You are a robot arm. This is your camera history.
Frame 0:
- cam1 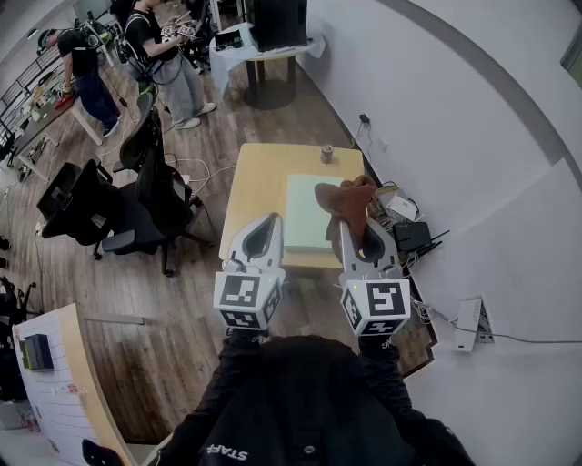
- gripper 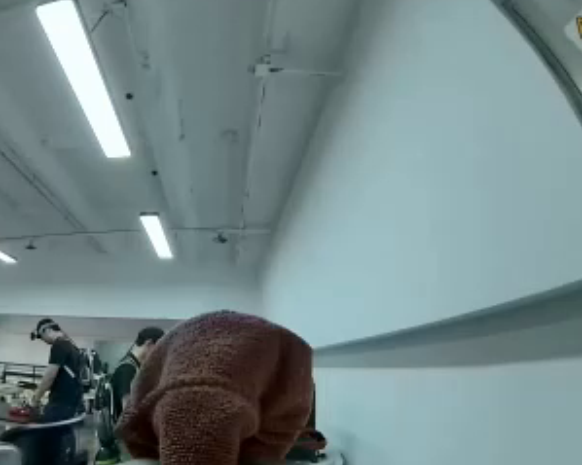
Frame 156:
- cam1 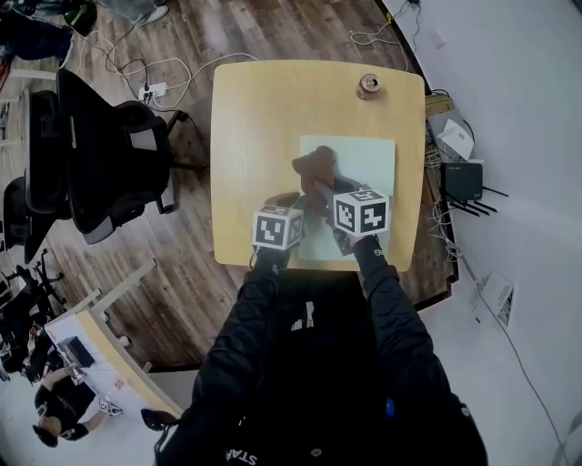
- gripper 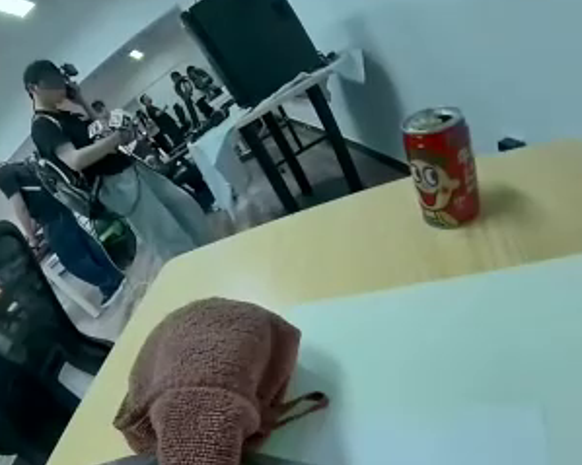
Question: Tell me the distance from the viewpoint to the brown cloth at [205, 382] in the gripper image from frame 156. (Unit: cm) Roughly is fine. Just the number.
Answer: 9

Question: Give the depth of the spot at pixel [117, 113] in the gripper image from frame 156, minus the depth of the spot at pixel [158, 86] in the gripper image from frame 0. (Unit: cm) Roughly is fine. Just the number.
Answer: -87

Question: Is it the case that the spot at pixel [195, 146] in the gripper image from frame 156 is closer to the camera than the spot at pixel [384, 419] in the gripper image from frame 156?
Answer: Nope

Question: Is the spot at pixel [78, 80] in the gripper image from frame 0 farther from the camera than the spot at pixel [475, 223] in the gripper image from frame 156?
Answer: Yep

